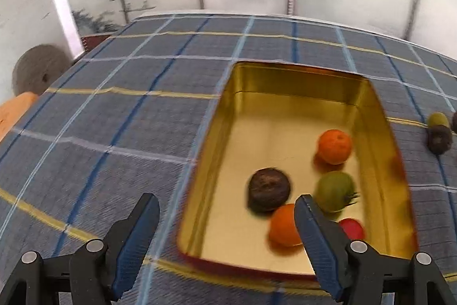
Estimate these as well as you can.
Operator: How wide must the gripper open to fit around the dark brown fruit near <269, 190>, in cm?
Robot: ~4 cm.
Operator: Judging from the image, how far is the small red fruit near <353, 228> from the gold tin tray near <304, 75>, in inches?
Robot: ~8 in.
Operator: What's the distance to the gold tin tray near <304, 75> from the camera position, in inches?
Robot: ~11 in.
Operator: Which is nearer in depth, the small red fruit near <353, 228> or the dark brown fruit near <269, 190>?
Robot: The small red fruit.
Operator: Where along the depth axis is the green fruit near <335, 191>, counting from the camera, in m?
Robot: ~0.18 m.
